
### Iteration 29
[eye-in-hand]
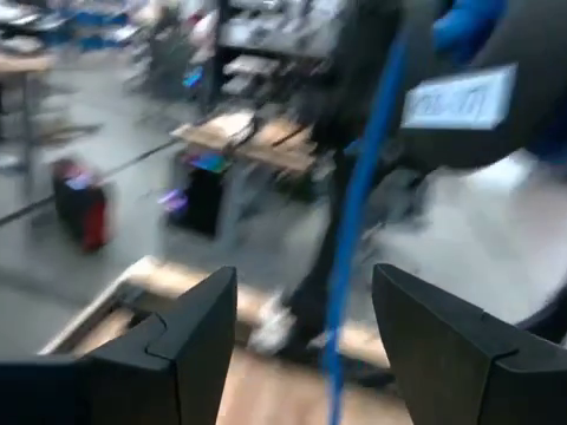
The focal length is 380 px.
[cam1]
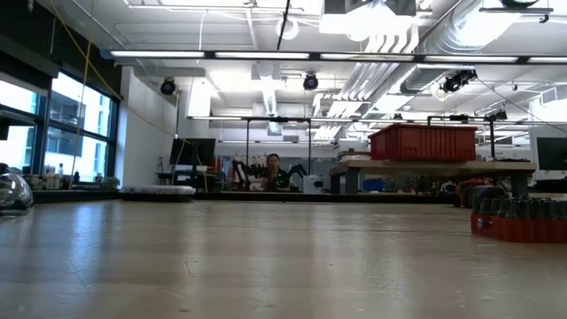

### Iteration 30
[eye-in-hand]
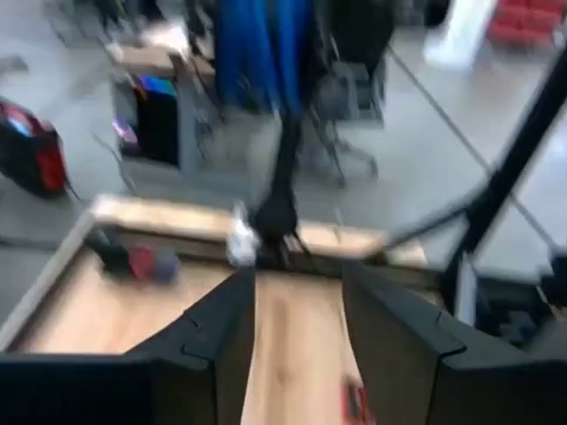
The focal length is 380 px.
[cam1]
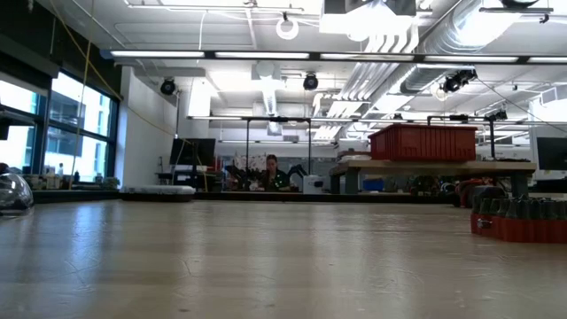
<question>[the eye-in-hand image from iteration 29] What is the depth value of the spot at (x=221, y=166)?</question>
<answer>Somewhere near 2.36 metres.</answer>
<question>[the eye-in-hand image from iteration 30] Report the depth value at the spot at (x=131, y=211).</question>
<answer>Looks like 0.85 metres.</answer>
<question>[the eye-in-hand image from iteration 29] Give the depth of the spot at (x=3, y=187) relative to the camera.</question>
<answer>Looks like 2.59 metres.</answer>
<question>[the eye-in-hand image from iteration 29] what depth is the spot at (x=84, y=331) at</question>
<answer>The depth is 0.65 metres.</answer>
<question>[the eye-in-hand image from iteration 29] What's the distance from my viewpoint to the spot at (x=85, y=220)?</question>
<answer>Close to 2.07 metres.</answer>
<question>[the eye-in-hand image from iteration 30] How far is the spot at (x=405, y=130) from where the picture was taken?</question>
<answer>3.59 metres from the camera.</answer>
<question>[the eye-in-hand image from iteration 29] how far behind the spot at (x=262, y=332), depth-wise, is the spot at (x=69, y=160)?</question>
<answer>My estimate is 1.54 metres.</answer>
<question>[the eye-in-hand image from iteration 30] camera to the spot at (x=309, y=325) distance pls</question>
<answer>Depth: 0.68 metres.</answer>
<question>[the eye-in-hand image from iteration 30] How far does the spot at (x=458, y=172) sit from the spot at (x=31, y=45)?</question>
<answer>About 4.68 metres.</answer>
